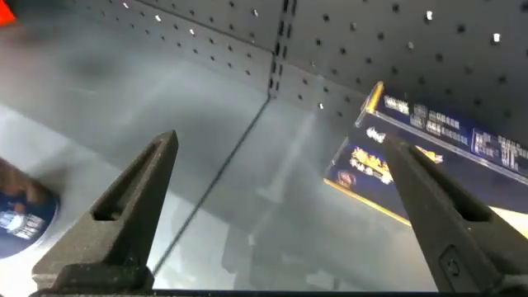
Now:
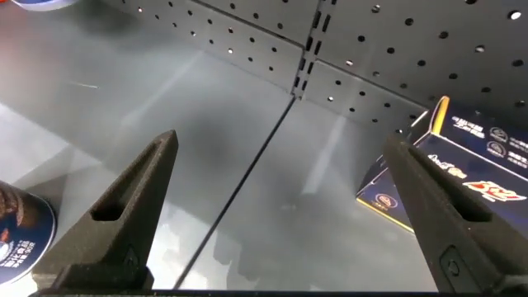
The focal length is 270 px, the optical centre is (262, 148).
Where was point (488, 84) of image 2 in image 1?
[422, 74]
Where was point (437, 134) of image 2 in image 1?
[372, 110]
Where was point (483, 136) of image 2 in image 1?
[408, 110]
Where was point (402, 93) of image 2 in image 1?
[358, 88]
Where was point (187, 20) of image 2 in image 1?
[174, 33]
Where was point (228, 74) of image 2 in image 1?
[211, 79]
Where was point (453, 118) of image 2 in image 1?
[385, 97]
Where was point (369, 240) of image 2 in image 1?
[334, 214]
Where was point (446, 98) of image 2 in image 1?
[381, 82]
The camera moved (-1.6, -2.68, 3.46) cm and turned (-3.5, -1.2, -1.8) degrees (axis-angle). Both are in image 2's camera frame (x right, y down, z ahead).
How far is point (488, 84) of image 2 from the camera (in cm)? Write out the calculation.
Match in image 1: (422, 74)
Lens distortion: small
With the camera's turn undone = (422, 74) rotated by (3.5, 1.2, 1.8) degrees = (435, 60)
Parallax in x = 435 - 488 = -53 px
Pixels from centre = 435 - 262 = 173 px
Depth = (focal length × move right - pixels from centre × move ahead) / parallax = (270 × (-1.6) - 173 × 3.46) / (-53) = (-432 - 598.58) / (-53) = -1030.58 / (-53) = 19.4 cm
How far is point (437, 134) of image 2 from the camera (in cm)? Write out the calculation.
Match in image 1: (372, 110)
Lens distortion: small
With the camera's turn undone = (372, 110) rotated by (3.5, 1.2, 1.8) degrees = (381, 96)
Parallax in x = 381 - 437 = -56 px
Pixels from centre = 381 - 262 = 119 px
Depth = (focal length × move right - pixels from centre × move ahead) / parallax = (270 × (-1.6) - 119 × 3.46) / (-56) = (-432 - 411.74) / (-56) = -843.74 / (-56) = 15.1 cm
